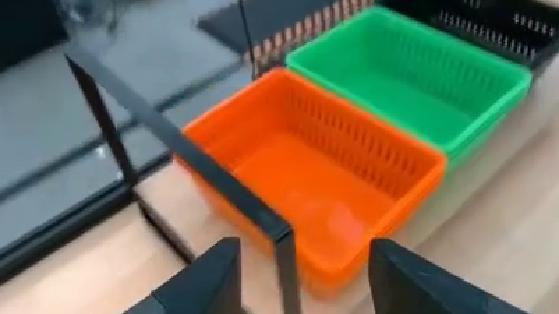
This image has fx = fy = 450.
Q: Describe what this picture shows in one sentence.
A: An orange plastic basket and a green one sit next to each other on a pale wood-like surface, with a black frame at the left and dark gripper fingers at the bottom.
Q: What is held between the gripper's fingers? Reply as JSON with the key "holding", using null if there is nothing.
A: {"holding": null}
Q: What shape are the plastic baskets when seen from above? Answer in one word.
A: Rectangular
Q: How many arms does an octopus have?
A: An octopus has eight arms.
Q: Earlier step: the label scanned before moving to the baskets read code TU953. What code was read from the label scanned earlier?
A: The label read code TU953.
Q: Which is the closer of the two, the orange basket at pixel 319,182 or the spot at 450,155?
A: The spot at 450,155
